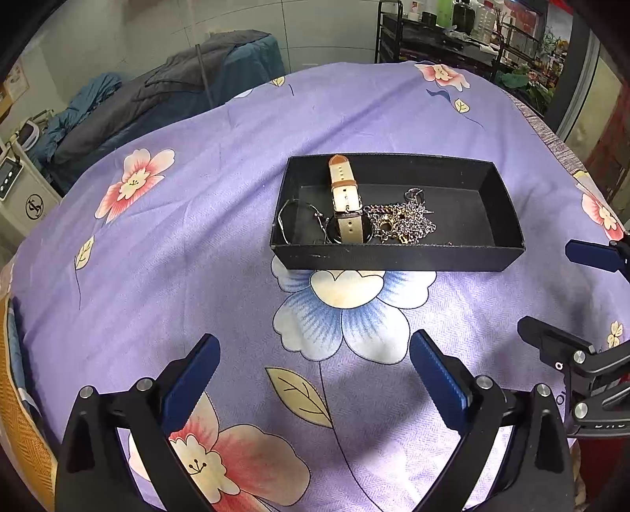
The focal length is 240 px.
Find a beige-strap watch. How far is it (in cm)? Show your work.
Position in the image: (346, 201)
Edges: (332, 201), (359, 197)
Size in the image = sqrt((359 - 332)^2 + (201 - 197)^2) = 27 px
Actual size ≈ 1.8 cm
Distance = focal length * actual size / size in the image = 240 * 1.8 / 27 = 16.0 cm
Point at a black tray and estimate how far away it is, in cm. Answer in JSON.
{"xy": [477, 235], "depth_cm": 18.6}
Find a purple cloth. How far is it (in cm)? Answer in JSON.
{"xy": [182, 265], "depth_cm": 20.5}
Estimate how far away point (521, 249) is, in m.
0.13
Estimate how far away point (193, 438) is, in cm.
14.2
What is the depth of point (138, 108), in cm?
56.0
